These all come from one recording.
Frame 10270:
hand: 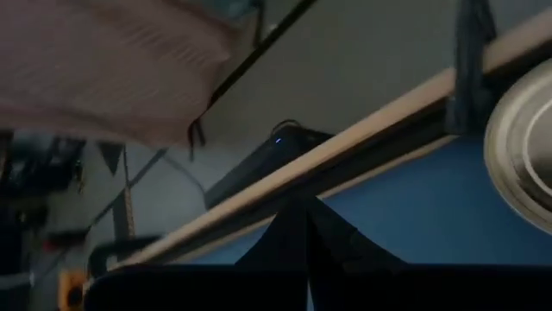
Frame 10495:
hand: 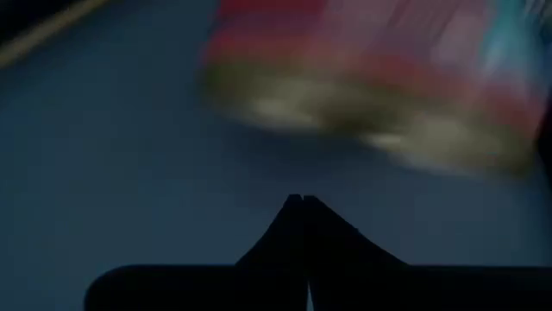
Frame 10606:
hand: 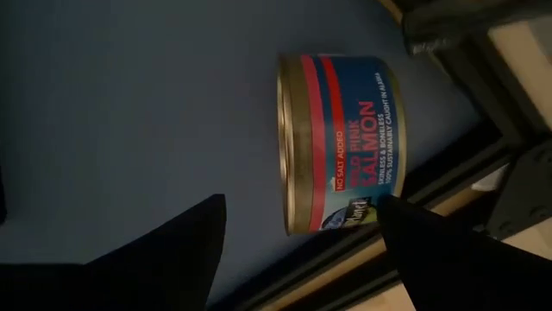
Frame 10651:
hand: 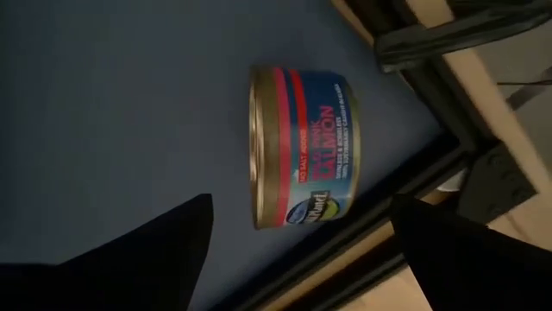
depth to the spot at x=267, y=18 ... 16.1 cm
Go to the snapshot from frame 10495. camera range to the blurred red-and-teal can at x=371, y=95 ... 11.6 cm
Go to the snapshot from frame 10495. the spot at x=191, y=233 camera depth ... 13.3 cm
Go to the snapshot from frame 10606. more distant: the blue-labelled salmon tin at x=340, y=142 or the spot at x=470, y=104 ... the spot at x=470, y=104
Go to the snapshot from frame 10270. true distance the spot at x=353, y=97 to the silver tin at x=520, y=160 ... 99.3 cm
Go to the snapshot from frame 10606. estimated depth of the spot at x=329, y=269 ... 23.1 cm
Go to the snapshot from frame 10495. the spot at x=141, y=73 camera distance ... 11.5 cm
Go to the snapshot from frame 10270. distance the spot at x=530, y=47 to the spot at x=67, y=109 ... 165.3 cm
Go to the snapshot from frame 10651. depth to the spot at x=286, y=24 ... 16.3 cm
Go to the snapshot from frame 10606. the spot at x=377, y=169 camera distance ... 11.1 cm
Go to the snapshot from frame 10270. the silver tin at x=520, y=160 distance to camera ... 12.8 cm
